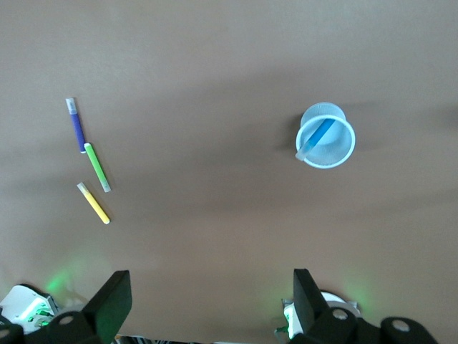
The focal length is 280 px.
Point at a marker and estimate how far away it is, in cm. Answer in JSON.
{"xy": [81, 186], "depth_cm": 72.6}
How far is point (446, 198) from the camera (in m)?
0.529
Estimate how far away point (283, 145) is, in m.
0.560
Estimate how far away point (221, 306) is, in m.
0.819
